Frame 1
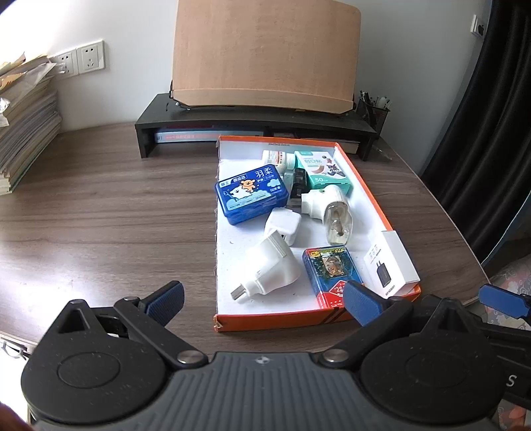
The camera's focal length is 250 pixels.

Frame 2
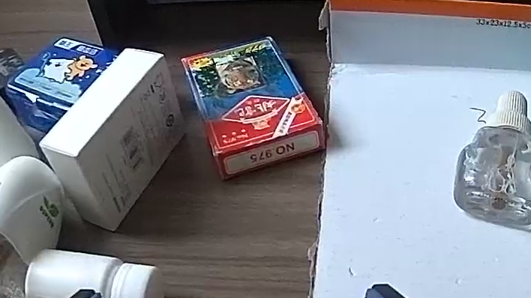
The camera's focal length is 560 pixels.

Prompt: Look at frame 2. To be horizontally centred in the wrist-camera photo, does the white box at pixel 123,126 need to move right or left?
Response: right

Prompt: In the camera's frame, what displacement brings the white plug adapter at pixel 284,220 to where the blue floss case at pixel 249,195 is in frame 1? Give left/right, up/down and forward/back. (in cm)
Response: left: 4.5, up: 3.3, forward: 0.6

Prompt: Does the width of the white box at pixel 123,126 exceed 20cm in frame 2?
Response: no

